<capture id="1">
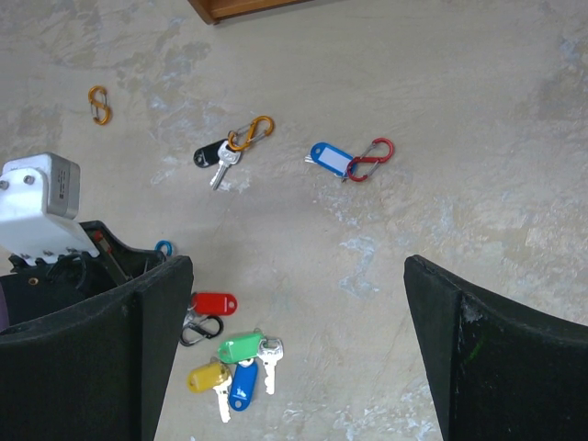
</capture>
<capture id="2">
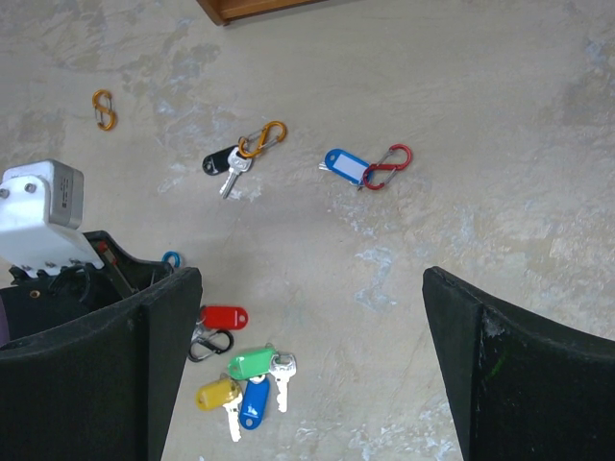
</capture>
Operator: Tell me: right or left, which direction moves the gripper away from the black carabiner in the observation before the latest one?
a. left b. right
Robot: b. right
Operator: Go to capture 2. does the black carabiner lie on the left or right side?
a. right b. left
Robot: b. left
